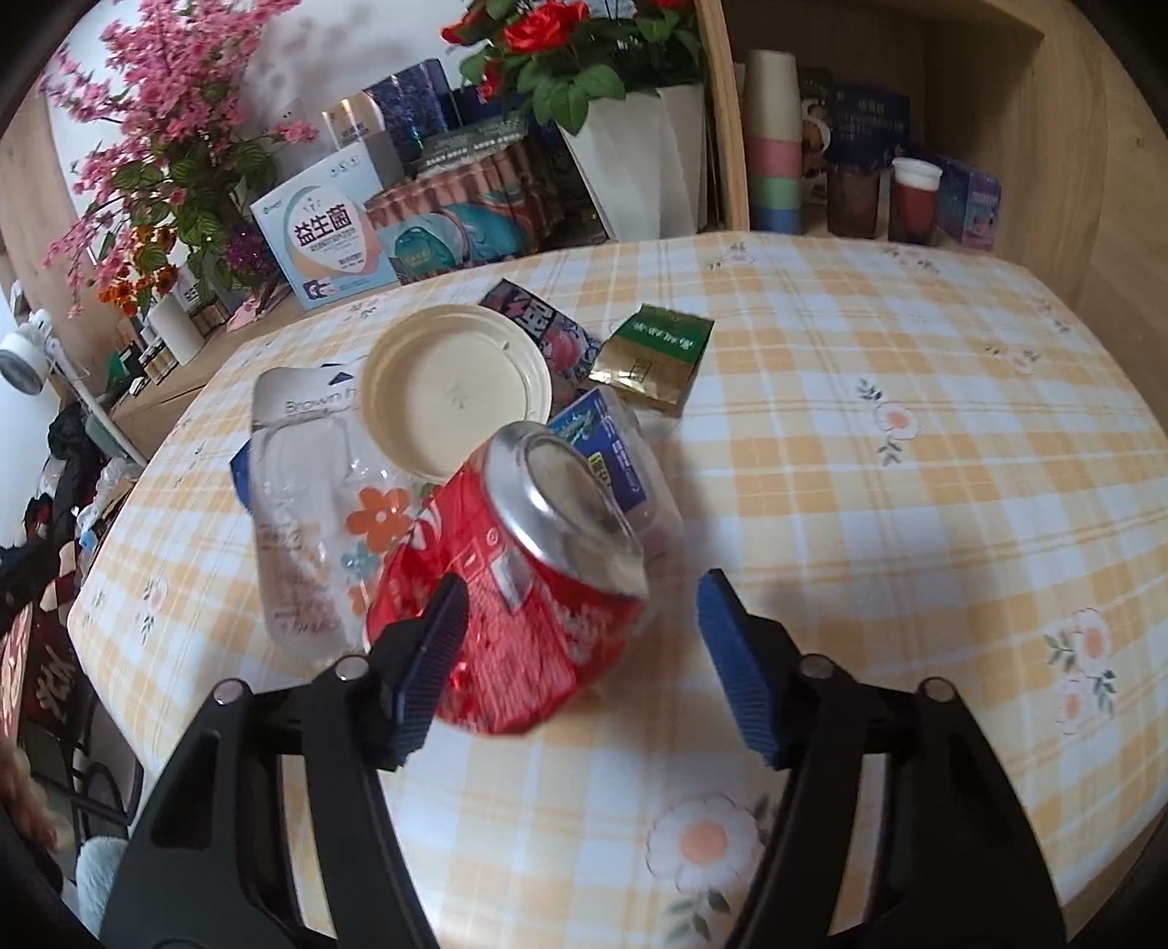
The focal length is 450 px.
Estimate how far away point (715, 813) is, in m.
0.118
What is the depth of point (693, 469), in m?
0.221
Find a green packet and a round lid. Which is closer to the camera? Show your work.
Green packet: at (650, 357), depth ≈ 26.5 cm
Round lid: at (447, 377), depth ≈ 21.6 cm
Comparison: 21.6 < 26.5
Answer: round lid
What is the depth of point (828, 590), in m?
0.164
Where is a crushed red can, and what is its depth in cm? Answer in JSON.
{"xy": [545, 552], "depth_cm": 10.3}
